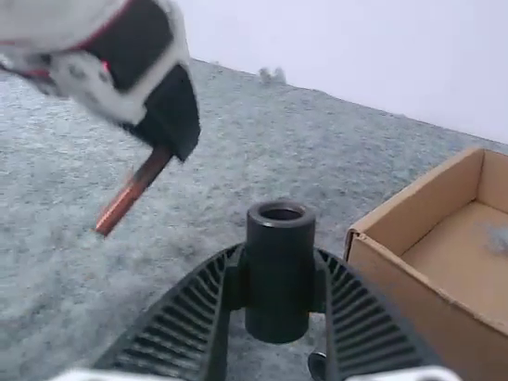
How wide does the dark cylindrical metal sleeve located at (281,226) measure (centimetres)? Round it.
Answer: 2cm
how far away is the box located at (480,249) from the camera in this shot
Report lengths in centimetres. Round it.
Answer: 24cm
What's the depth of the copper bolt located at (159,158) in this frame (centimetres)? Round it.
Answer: 19cm
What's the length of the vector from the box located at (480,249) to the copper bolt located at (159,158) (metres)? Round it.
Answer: 0.18m
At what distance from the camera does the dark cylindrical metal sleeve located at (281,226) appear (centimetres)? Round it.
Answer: 10cm
